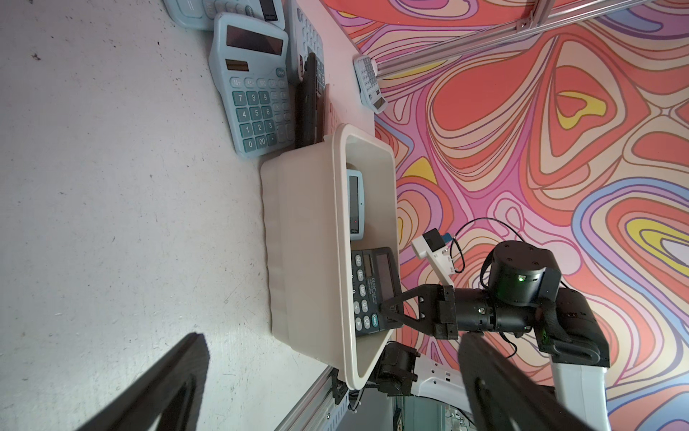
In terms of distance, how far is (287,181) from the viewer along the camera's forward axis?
0.989ft

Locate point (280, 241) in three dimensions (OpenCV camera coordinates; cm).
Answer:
(-8.7, 3.7, 32.0)

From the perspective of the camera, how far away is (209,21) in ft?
0.861

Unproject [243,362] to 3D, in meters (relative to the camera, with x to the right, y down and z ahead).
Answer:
(-0.130, 0.178, 0.305)

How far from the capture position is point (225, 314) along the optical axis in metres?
0.286

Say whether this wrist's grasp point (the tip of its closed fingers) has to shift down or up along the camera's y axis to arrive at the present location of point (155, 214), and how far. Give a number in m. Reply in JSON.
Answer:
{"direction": "up", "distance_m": 0.048}

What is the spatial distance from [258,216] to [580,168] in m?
0.776

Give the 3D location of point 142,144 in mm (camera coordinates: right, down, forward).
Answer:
(-183, -57, 217)

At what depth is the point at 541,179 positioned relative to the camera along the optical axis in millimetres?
648

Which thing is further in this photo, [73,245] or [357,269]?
[357,269]

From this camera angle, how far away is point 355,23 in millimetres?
629

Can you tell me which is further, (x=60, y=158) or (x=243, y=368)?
(x=243, y=368)

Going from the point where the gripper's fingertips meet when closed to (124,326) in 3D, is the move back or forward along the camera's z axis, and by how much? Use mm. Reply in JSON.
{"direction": "forward", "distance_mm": 107}

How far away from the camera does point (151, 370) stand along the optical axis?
0.219ft

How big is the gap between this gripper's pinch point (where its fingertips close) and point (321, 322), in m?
0.214

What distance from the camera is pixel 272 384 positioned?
1.147 feet

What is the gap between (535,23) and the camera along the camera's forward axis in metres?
0.623

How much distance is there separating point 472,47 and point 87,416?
3.175 ft

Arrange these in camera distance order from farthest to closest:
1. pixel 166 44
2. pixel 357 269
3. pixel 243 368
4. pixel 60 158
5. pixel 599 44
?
pixel 599 44 → pixel 357 269 → pixel 243 368 → pixel 166 44 → pixel 60 158

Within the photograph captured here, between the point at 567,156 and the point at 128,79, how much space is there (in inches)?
34.10

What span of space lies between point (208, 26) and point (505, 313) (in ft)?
1.619

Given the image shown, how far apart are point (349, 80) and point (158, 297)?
58.3 centimetres

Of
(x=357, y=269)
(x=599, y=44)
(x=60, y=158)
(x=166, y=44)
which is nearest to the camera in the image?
(x=60, y=158)

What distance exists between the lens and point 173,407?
0.235ft

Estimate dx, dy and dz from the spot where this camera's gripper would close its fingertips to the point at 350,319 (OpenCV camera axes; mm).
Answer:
(5, 63, 177)

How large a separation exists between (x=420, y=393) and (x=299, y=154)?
0.494 m

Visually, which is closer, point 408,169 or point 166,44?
point 166,44
